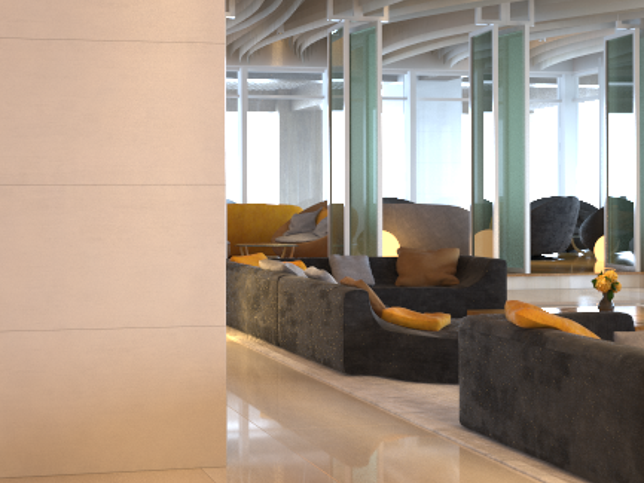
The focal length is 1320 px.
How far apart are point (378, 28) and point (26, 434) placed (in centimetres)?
1153

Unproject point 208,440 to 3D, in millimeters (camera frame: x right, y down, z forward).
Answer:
(-501, 878, 5831)

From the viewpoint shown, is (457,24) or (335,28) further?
(457,24)

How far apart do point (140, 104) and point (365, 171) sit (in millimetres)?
11277

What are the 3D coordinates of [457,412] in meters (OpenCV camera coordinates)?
(0.73, 0.93, 7.30)

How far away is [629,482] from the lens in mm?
5187

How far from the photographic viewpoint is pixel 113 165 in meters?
5.67

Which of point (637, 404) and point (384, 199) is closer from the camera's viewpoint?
point (637, 404)

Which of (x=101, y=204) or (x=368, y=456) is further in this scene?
(x=368, y=456)

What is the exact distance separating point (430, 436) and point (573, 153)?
19.2 meters

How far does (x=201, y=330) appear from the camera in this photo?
581 centimetres

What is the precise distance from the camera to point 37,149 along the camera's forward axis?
219 inches

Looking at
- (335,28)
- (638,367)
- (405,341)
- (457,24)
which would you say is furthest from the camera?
(457,24)

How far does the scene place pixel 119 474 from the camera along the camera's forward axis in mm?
5670

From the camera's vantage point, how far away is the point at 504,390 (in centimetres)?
625

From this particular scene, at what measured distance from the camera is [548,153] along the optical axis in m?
25.3

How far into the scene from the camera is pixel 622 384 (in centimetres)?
522

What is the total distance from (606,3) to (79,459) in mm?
12409

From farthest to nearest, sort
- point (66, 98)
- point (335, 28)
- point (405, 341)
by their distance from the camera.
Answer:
1. point (335, 28)
2. point (405, 341)
3. point (66, 98)

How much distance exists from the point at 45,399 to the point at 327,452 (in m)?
1.38

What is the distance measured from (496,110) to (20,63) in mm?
11920

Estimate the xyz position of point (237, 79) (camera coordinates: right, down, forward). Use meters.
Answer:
(-1.52, -2.90, 23.46)

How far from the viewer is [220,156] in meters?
5.81
